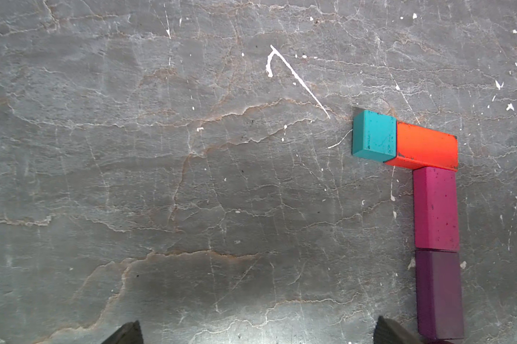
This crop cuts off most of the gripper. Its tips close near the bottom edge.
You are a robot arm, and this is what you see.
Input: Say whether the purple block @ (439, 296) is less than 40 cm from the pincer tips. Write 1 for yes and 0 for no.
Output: 1
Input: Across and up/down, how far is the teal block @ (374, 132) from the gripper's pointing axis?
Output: right by 8.8 cm, then up by 4.8 cm
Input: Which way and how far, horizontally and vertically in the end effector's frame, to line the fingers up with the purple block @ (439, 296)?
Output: right by 13.5 cm, then down by 5.4 cm
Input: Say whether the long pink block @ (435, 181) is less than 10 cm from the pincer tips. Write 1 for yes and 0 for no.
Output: 0
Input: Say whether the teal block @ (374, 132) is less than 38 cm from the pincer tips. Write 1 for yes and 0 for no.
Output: 1
